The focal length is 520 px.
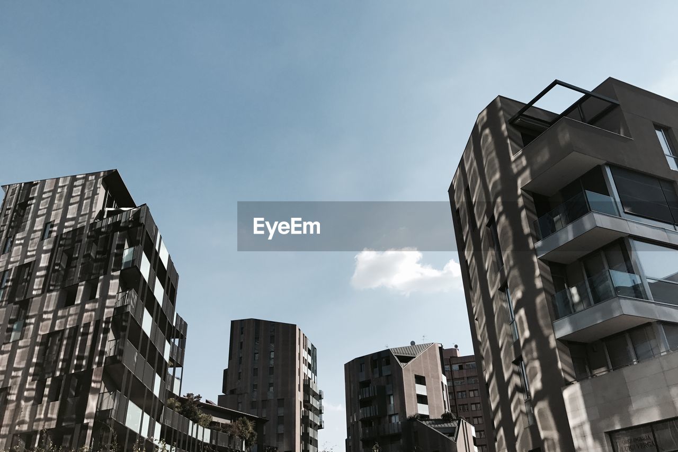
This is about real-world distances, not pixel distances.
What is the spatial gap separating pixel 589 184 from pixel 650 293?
5.19 meters

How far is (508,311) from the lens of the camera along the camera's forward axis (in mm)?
23516

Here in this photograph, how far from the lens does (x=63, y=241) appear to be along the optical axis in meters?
32.0

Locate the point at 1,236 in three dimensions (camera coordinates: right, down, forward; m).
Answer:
(-22.75, 0.71, 35.16)

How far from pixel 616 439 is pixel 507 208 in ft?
33.4

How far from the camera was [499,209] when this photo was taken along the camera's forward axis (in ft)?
78.3

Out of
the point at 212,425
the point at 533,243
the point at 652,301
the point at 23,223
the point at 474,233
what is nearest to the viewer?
the point at 652,301

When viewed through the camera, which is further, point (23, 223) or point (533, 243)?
point (23, 223)

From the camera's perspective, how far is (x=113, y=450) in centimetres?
2541

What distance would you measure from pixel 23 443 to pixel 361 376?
5768 centimetres

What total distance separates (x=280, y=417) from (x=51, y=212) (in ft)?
175

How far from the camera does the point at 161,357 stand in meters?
36.1

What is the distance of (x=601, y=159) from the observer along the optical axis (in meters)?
21.1

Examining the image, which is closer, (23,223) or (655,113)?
(655,113)

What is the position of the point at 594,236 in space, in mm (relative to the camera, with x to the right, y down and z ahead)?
(9820, 407, 20047)

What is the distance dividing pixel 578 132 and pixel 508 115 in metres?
4.25

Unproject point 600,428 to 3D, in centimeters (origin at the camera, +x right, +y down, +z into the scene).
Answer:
(856, 663, 1705)

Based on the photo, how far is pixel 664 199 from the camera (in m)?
21.6

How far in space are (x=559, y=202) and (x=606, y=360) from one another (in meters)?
7.06

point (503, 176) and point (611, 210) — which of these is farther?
point (503, 176)

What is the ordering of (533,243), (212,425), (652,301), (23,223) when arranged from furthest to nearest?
1. (212,425)
2. (23,223)
3. (533,243)
4. (652,301)

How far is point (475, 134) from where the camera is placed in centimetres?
2755

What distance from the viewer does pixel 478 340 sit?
29.2 m
